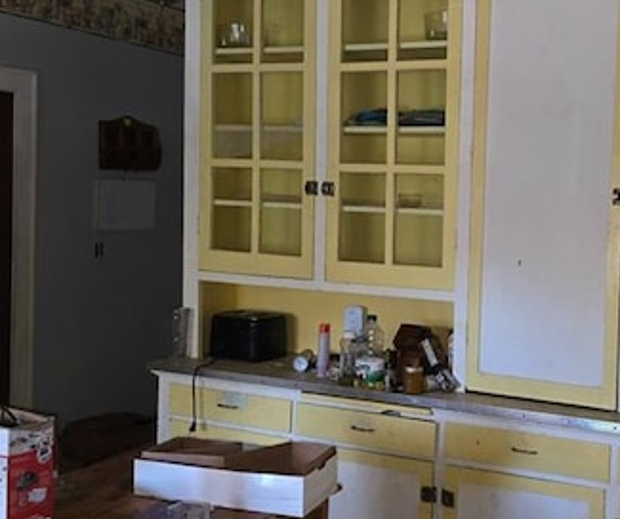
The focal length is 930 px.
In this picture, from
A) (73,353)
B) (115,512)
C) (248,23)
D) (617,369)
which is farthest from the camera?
(73,353)

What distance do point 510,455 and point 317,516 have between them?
0.92 m

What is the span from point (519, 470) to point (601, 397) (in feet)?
1.11

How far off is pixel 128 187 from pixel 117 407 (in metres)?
1.08

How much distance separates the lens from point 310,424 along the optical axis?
125 inches

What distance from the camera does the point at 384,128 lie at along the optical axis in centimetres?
316

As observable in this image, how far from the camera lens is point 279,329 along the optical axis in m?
3.55

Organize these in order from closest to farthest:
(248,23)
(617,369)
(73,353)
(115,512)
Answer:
1. (115,512)
2. (617,369)
3. (248,23)
4. (73,353)

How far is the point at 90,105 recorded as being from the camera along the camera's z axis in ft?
14.4

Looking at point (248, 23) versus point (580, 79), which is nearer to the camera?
point (580, 79)

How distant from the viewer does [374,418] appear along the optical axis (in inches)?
120

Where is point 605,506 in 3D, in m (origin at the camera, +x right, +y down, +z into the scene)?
(0.87, 0.73, 2.68)

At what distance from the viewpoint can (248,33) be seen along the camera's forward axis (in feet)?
11.2

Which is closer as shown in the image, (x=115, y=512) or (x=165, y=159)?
(x=115, y=512)

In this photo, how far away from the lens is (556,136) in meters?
2.78

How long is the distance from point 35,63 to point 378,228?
180 cm

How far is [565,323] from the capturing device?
9.17ft

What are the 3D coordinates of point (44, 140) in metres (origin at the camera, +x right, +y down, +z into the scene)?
(-1.15, -0.52, 4.17)

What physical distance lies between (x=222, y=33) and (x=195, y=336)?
3.70 ft

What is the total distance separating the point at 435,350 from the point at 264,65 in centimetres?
118

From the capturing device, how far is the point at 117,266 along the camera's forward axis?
15.1 ft

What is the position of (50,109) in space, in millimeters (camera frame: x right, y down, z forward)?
(-1137, -660, 4194)
